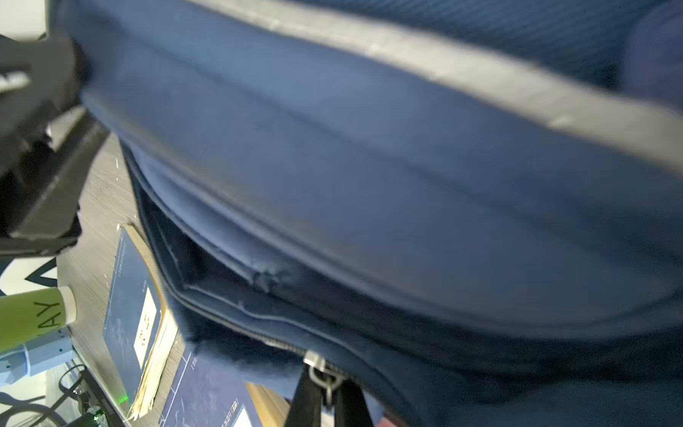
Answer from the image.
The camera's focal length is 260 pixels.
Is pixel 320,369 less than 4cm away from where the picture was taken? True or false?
False.

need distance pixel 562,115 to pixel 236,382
24.1cm.

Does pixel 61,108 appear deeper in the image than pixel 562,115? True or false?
True.

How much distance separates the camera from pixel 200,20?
6.4cm.

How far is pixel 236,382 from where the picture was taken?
19.9cm.

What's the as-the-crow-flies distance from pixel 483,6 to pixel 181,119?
7.0cm.

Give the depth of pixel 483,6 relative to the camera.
4.9cm.

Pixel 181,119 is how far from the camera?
6.4cm.

